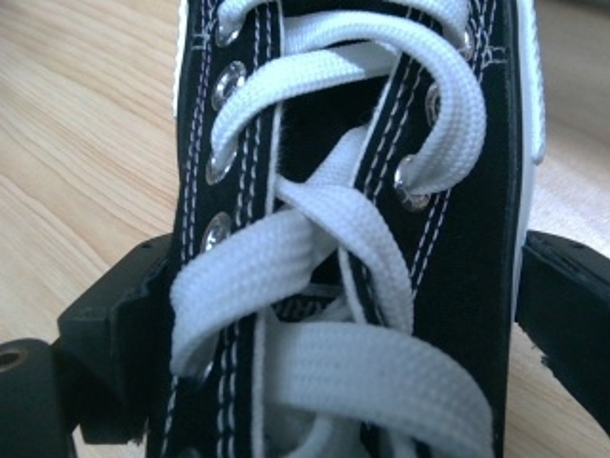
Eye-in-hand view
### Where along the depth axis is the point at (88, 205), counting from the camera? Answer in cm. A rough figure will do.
21 cm

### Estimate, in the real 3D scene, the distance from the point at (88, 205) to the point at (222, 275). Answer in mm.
182 mm

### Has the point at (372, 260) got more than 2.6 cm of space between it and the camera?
yes

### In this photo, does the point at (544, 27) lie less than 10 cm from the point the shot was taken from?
no

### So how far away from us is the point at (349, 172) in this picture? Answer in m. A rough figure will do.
0.07 m

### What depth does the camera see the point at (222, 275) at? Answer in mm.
61 mm

